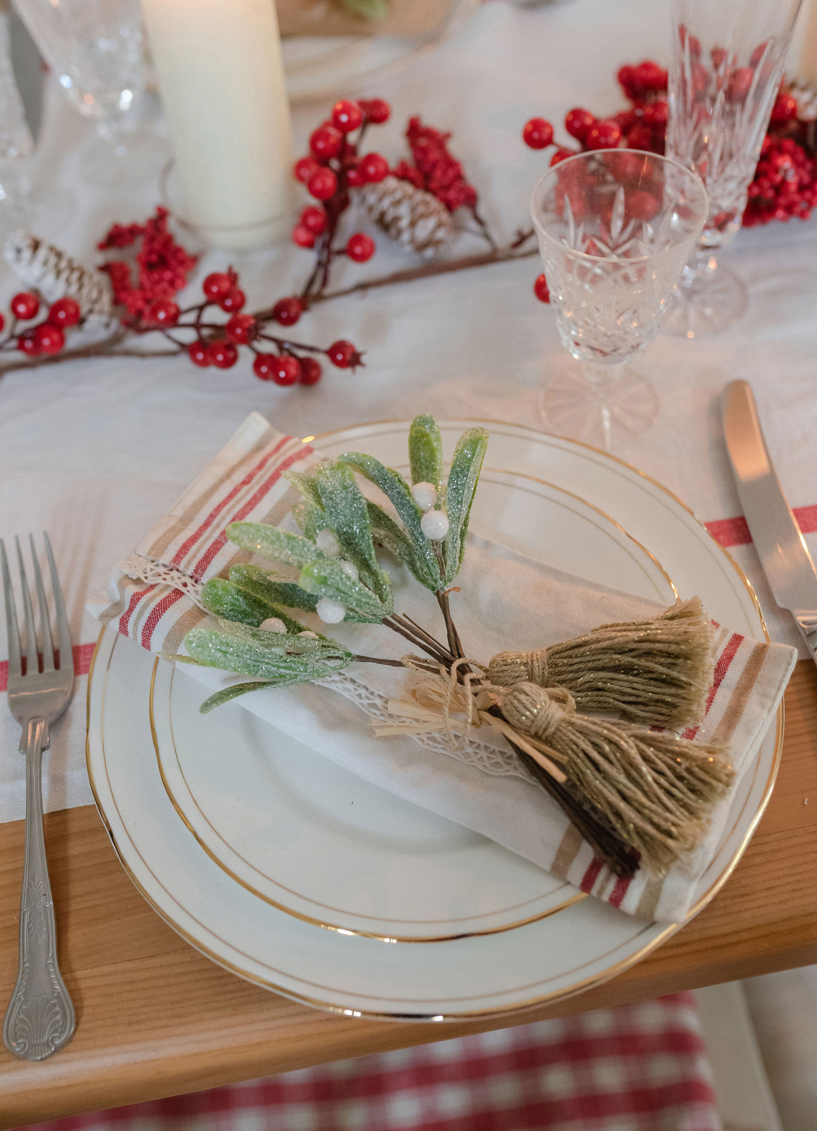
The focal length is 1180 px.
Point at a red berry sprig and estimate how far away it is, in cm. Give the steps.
Location: (216, 335)
Opposite edges: (16, 308), (358, 352)
Size in pixels = sqrt((358 - 16)**2 + (352 - 308)**2) = 345 px
Physical size ~ 16.4 cm
Distance from the camera = focal length * physical size / size in pixels = 1180 * 16.4 / 345 = 56.1 cm
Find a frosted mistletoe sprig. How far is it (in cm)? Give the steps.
Location: (503, 692)
Opposite edges: (232, 525), (725, 792)
Size in pixels = sqrt((725 - 232)**2 + (792 - 525)**2) = 561 px
Physical size ~ 18.6 cm
Distance from the camera = focal length * physical size / size in pixels = 1180 * 18.6 / 561 = 39.1 cm
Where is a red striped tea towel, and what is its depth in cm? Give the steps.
Location: (484, 629)
Opposite edges: (145, 538), (727, 804)
Size in pixels = sqrt((727 - 145)**2 + (804 - 538)**2) = 640 px
Physical size ~ 22.8 cm
Distance from the camera = focal length * physical size / size in pixels = 1180 * 22.8 / 640 = 42.0 cm
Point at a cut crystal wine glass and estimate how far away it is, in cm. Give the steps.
Location: (610, 281)
Opposite edges: (592, 441), (626, 150)
Size in pixels = sqrt((626 - 592)**2 + (441 - 150)**2) = 293 px
Physical size ~ 13.0 cm
Distance from the camera = focal length * physical size / size in pixels = 1180 * 13.0 / 293 = 52.4 cm
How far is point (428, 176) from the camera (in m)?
0.630
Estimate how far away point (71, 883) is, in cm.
40.9
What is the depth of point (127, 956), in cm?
39.2
